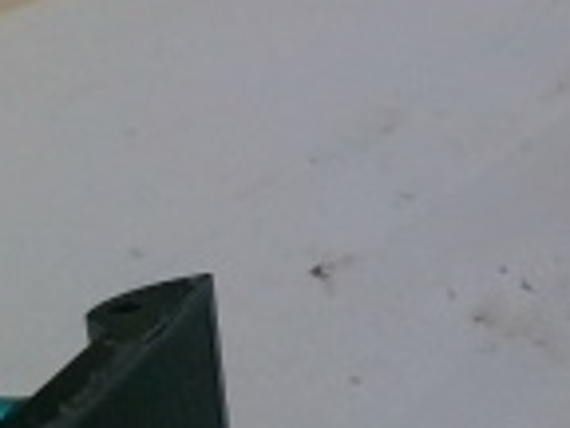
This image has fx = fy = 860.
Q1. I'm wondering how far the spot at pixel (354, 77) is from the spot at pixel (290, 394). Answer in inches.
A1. 6.3 inches

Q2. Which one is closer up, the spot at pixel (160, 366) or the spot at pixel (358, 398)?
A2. The spot at pixel (160, 366)

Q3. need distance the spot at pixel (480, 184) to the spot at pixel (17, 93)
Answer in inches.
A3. 7.5 inches

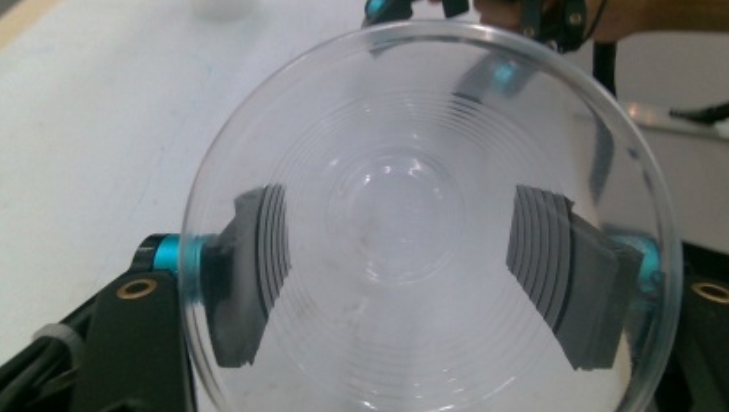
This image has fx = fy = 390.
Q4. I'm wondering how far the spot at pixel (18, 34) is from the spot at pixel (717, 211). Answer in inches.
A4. 52.9 inches

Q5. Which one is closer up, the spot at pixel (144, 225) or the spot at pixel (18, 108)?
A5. The spot at pixel (144, 225)

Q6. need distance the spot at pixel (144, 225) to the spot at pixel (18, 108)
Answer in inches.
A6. 6.9 inches

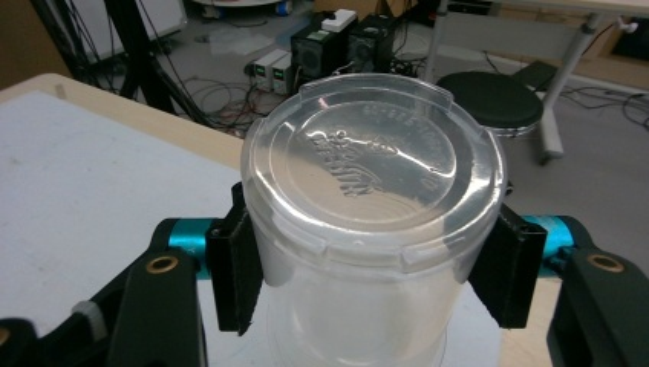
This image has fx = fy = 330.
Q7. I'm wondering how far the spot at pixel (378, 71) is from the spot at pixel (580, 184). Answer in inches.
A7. 40.6 inches

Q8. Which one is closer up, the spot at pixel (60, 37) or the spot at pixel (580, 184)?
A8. The spot at pixel (580, 184)

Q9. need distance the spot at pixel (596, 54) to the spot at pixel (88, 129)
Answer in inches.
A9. 98.6 inches

